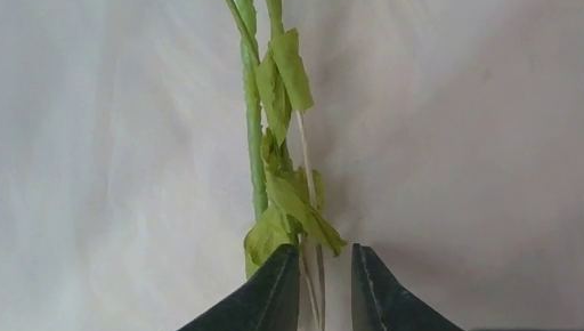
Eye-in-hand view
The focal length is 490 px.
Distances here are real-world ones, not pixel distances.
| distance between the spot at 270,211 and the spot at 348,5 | 0.070 meters |
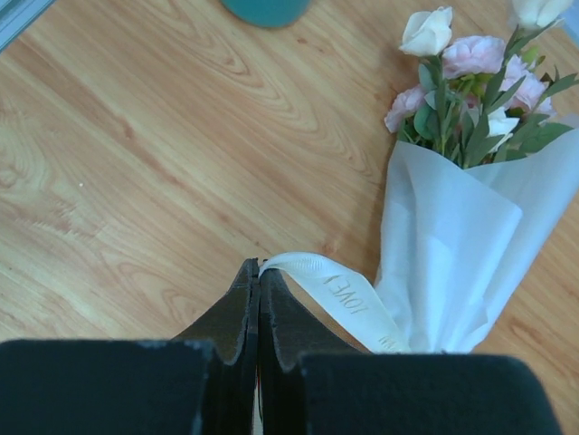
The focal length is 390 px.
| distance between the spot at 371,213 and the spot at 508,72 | 0.168 meters |
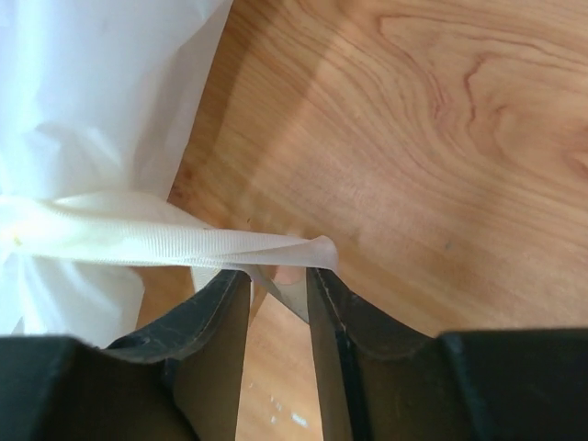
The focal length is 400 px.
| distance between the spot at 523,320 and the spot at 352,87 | 0.105 meters |
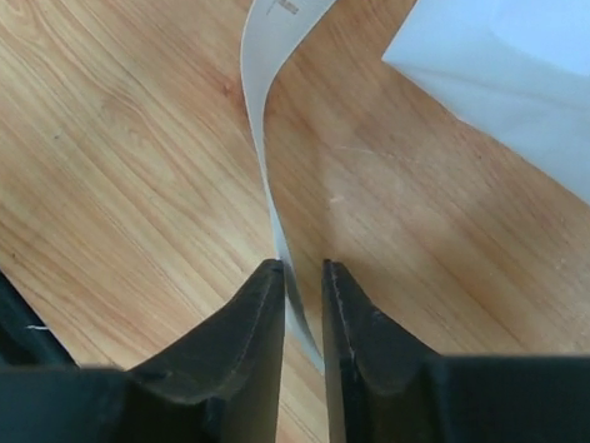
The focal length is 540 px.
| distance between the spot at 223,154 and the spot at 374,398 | 0.116 meters |
